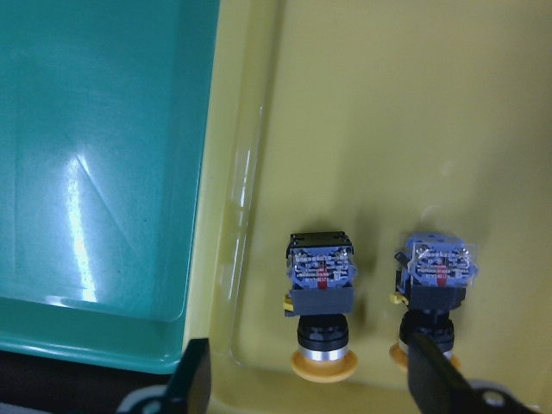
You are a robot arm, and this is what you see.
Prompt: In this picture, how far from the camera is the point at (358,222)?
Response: Estimated at 23.4 cm.

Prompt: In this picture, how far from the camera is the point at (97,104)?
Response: Estimated at 22.2 cm.

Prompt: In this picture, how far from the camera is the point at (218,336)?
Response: Estimated at 23.1 cm.

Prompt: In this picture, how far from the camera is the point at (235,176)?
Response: Estimated at 21.0 cm.

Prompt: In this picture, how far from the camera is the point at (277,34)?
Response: Estimated at 21.2 cm.

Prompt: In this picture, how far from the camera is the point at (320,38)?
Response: Estimated at 21.2 cm.

